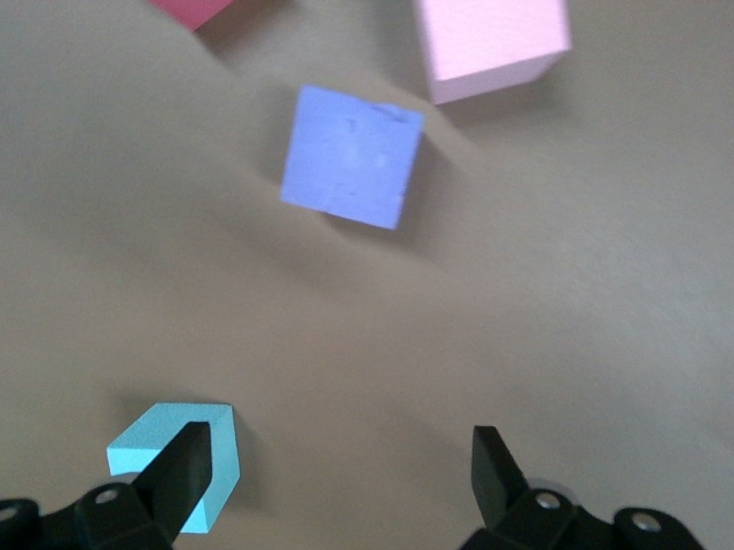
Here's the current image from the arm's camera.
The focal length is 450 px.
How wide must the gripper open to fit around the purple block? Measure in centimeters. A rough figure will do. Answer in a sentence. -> For the purple block, the width is 6 centimeters.
